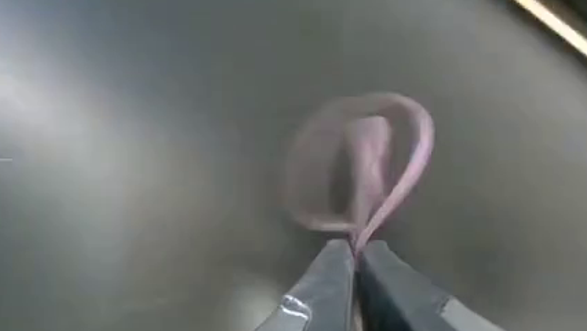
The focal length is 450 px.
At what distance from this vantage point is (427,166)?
142 mm

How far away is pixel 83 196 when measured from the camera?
5.88 inches

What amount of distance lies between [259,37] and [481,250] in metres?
0.10

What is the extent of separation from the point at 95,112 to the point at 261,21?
62 millimetres

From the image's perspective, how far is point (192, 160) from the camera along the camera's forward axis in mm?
148

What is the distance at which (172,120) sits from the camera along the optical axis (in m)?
0.15

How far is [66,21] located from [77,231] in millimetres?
70

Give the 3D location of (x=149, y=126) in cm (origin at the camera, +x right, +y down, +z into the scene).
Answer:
(-4.7, -1.3, 15.0)

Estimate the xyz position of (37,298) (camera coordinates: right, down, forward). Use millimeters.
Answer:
(-83, 43, 147)

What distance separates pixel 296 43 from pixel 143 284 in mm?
92

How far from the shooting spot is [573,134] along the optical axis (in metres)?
0.14

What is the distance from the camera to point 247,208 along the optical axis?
14.5cm

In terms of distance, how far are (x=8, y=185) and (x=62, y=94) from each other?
0.113 feet

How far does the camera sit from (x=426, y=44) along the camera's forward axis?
0.14 m

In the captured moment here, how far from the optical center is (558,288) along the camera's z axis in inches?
5.31

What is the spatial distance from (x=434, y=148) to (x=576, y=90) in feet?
0.16

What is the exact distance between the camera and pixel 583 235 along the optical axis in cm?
13.6

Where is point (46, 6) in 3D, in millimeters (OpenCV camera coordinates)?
(-82, -53, 157)
